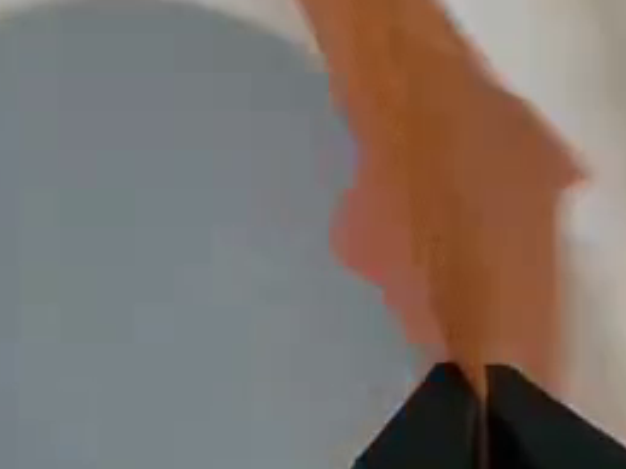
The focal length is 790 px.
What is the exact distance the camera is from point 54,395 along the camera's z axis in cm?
38.8

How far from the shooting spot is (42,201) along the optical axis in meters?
0.414

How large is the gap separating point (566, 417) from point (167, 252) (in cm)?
32.4

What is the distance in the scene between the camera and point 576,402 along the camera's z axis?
0.333 meters

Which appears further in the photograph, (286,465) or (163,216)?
(163,216)

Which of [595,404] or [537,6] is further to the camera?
[537,6]

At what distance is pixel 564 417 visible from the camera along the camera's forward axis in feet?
0.274

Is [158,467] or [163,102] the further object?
[163,102]

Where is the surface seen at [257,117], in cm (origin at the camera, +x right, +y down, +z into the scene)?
(-2.6, -5.8, 39.9)

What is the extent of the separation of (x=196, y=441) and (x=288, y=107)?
0.544ft

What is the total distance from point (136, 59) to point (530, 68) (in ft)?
0.657

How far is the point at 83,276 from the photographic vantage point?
0.399 metres

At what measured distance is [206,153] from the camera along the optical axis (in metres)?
0.400

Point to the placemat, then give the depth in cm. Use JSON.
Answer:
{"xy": [47, 276], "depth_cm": 40.3}

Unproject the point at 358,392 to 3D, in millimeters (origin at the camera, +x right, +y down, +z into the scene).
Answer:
(22, 72, 355)

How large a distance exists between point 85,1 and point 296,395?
0.783 ft

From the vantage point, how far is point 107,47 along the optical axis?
0.428m

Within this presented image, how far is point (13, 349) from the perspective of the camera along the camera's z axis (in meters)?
0.398
